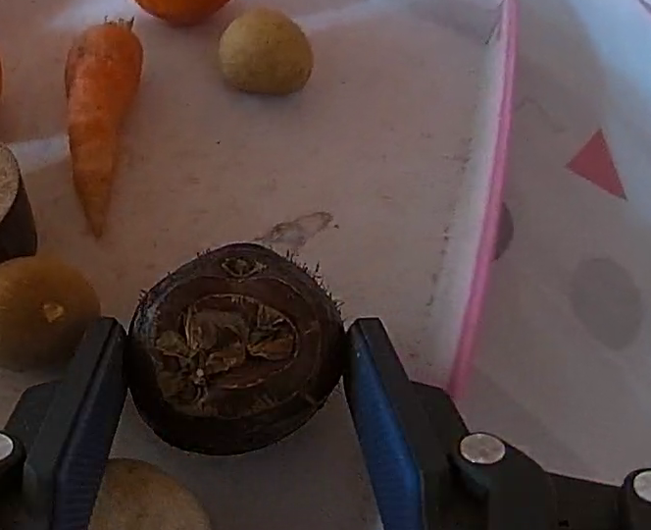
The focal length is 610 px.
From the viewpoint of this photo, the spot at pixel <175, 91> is 171 mm away.
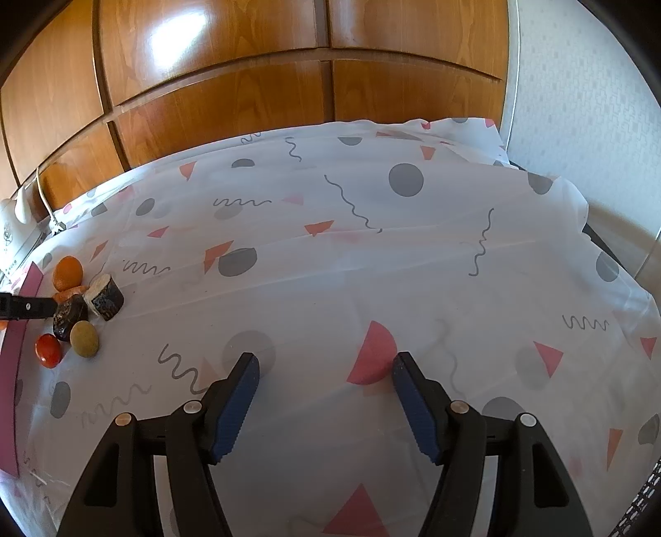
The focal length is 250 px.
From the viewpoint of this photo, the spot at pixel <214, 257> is 186 mm away.
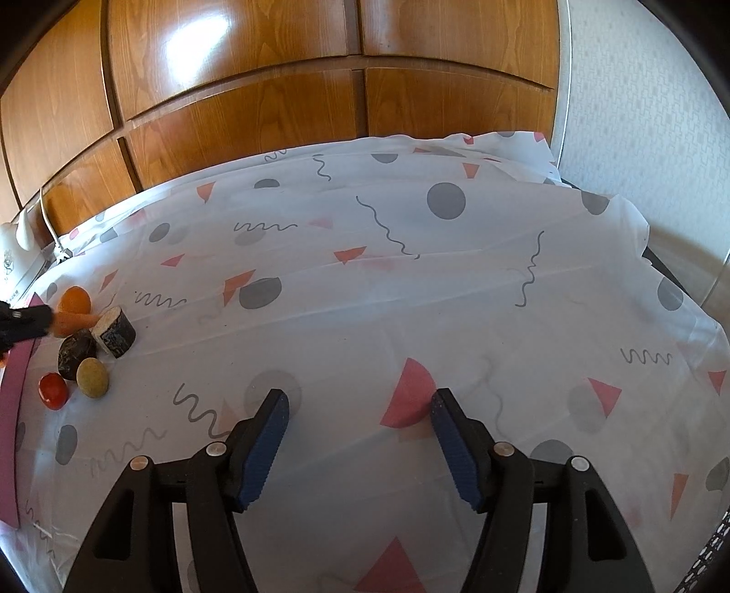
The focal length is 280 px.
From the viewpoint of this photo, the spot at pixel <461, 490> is 71 mm away.
